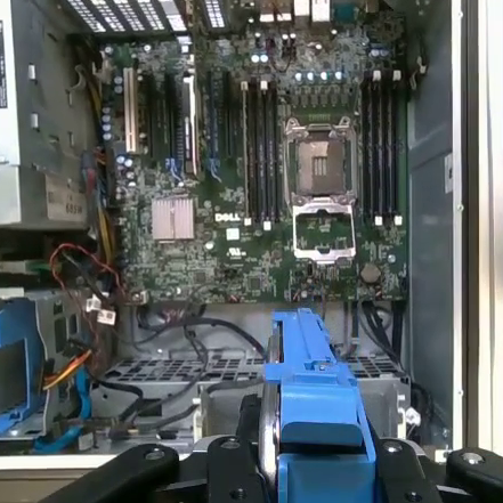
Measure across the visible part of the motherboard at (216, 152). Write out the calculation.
Real span ≈ 32.0 cm
Edge pixels: (107, 154), (403, 149)
Span in pixels = √((403 − 107)² + (154 − 149)²) = 296 px
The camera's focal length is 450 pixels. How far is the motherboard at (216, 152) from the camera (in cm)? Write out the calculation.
Depth = focal length × real span / span in pixels = 450 × 32.0 / 296 = 48.6 cm
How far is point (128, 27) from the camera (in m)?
0.463
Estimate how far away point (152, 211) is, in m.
0.494
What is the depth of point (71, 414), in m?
0.398
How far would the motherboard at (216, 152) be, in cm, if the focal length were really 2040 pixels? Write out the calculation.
Depth = focal length × real span / span in pixels = 2040 × 32.0 / 296 = 220.5 cm
